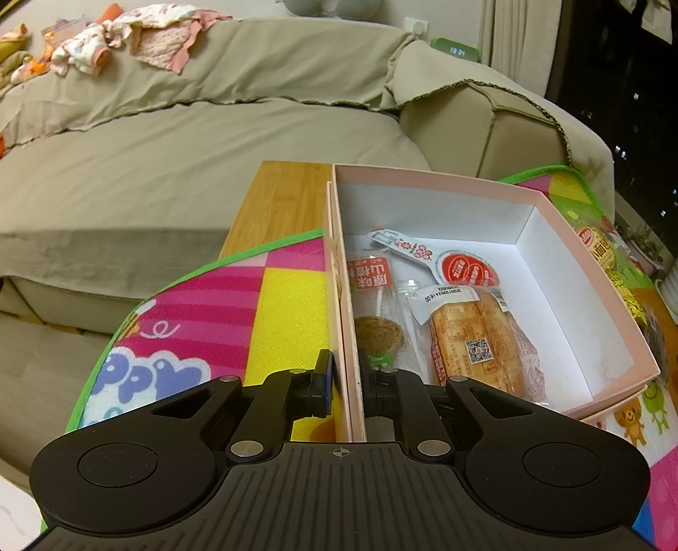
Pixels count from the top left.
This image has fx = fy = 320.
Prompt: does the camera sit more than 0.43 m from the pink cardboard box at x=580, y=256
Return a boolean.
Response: False

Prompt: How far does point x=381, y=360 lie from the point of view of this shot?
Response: It's roughly 0.173 m from the lens.

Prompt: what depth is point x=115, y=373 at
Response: It's roughly 0.157 m from the lens.

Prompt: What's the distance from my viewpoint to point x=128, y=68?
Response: It's about 0.684 m away.

